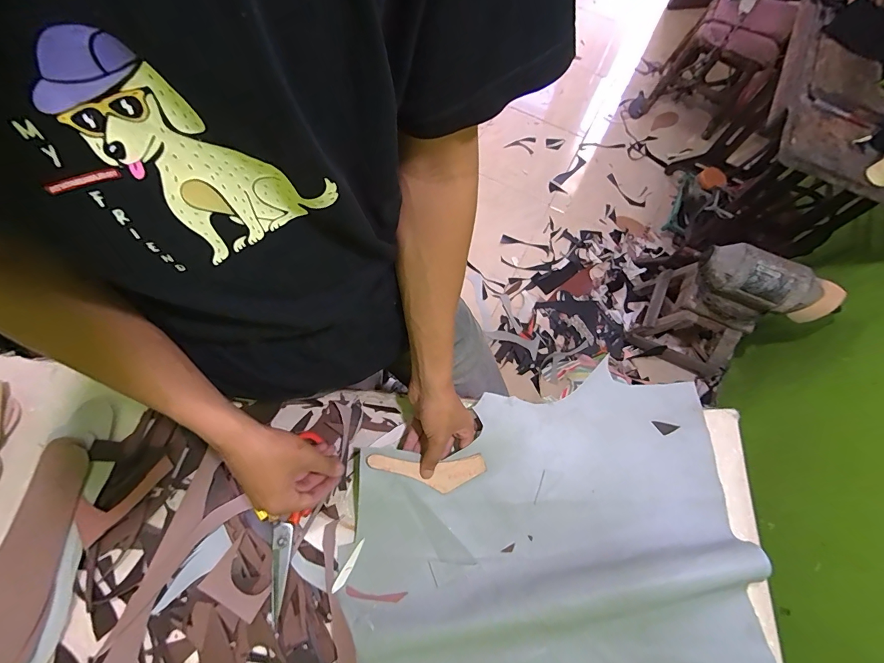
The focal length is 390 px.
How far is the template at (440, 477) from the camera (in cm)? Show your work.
Edges: (366, 464), (485, 464)
Actual size ≈ 15.3 cm
Apparent size = 485 - 366 = 119 px
Distance from the camera = focal length * actual size / apparent size = 390 * 15.3 / 119 = 50.1 cm
